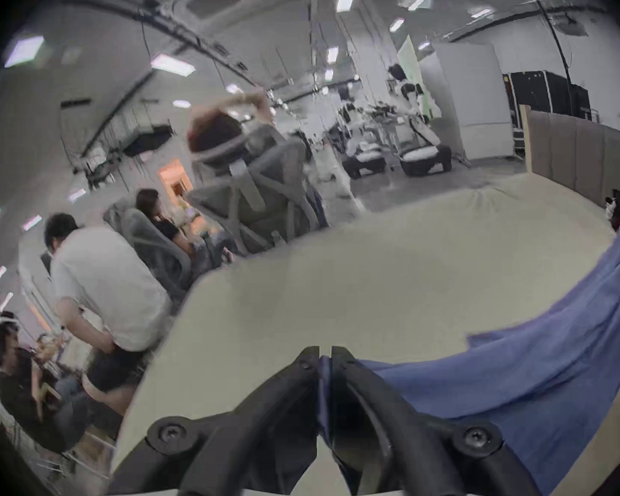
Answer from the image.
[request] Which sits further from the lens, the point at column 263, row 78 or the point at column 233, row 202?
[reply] point at column 263, row 78
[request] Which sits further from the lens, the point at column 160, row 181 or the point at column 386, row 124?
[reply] point at column 160, row 181
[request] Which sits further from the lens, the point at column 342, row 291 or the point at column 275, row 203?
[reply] point at column 275, row 203
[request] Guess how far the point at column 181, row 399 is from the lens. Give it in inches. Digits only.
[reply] 17.0
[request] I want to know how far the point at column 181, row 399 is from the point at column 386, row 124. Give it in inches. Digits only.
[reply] 155.3
